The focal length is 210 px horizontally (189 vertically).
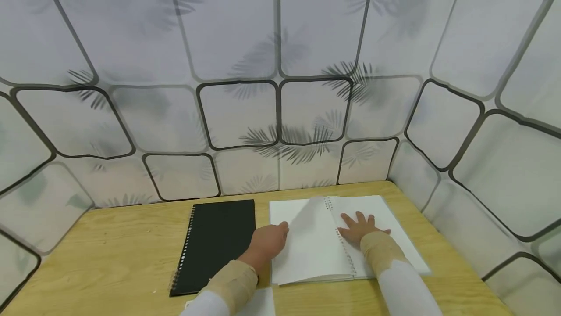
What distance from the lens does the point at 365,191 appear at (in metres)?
0.695

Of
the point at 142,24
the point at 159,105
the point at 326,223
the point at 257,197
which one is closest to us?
the point at 142,24

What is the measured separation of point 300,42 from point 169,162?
482mm

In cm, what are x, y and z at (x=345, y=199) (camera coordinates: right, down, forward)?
(20.4, 14.4, 65.3)

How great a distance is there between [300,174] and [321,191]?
0.097 m

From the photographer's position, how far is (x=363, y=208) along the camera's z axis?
0.626 meters

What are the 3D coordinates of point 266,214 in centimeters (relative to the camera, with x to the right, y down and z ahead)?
(-3.8, 18.5, 61.6)

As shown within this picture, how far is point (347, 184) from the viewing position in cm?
73.0

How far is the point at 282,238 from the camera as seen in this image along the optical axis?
47.5cm

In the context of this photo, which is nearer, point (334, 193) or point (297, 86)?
point (297, 86)

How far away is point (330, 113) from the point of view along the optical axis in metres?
0.571

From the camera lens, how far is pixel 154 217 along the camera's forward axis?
2.001 ft

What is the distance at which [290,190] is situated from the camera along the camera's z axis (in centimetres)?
70.5

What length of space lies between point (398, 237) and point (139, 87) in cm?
74.1

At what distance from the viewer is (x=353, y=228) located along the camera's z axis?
0.554 meters

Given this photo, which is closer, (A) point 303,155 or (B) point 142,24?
(B) point 142,24

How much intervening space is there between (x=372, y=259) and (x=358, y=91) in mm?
432

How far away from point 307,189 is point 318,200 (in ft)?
0.222

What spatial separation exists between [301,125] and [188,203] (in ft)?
1.421

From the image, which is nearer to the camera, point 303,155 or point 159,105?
point 159,105

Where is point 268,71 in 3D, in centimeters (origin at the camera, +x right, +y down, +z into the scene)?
(-2.5, -22.3, 49.3)

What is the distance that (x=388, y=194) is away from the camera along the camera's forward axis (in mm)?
684

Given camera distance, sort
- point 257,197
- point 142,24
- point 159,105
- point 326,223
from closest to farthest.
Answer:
point 142,24, point 159,105, point 326,223, point 257,197
